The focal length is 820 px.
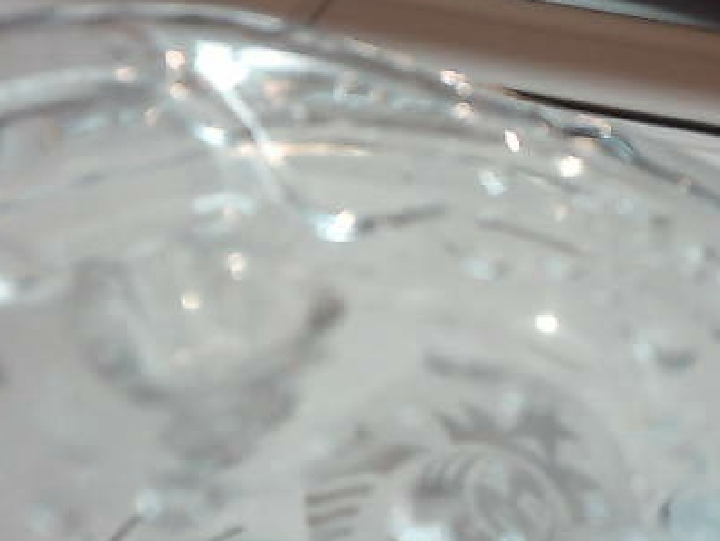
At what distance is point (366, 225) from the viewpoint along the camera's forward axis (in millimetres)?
280

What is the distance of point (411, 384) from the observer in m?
0.213

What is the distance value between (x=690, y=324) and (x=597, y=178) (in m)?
0.087

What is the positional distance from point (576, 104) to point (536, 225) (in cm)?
11.7

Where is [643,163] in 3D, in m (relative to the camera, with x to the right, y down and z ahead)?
(0.114, -0.043, 0.327)

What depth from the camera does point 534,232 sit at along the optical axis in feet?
0.936

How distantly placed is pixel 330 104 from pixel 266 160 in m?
0.052

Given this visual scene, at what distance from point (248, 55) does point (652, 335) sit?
21.1 centimetres

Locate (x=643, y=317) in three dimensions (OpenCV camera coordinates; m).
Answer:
(0.087, 0.014, 0.246)

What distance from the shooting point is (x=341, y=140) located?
32.1 cm

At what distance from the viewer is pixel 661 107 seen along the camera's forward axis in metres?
0.382

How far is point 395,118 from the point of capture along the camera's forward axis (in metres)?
0.335

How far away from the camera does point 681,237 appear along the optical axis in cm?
28.6

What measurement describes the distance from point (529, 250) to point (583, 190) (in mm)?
47

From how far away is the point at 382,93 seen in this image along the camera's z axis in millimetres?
349

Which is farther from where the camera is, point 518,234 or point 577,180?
point 577,180

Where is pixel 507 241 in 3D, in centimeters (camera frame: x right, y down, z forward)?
(5.1, -1.0, 28.0)

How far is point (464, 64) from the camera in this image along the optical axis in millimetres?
405

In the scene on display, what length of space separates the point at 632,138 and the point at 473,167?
79mm
